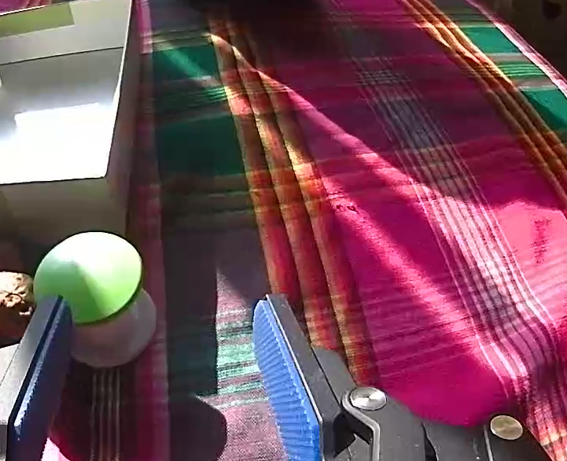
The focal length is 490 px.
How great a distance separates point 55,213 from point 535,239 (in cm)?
19.2

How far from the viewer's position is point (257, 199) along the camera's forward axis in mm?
193

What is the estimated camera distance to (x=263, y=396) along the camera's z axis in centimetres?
14.4

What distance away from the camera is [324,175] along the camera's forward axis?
20.4 centimetres

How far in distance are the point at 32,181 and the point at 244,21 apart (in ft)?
0.629

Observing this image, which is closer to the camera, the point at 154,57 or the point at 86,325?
the point at 86,325

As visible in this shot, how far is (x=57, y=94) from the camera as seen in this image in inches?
8.99

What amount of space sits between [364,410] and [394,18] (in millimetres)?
283

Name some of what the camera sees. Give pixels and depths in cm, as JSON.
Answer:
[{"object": "green-capped jar", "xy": [96, 294], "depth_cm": 12.8}]

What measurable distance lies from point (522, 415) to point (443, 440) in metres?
0.080

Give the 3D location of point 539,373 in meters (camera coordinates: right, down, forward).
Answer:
(0.093, 0.050, 0.149)

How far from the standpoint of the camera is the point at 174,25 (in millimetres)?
281

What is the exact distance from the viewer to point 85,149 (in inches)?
8.00

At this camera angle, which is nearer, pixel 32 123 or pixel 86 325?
pixel 86 325

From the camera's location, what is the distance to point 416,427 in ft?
0.261

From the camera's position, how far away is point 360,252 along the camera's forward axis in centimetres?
18.0

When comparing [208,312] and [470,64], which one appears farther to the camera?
[470,64]

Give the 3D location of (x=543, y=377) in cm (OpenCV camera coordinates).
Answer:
(9.4, 5.2, 14.8)
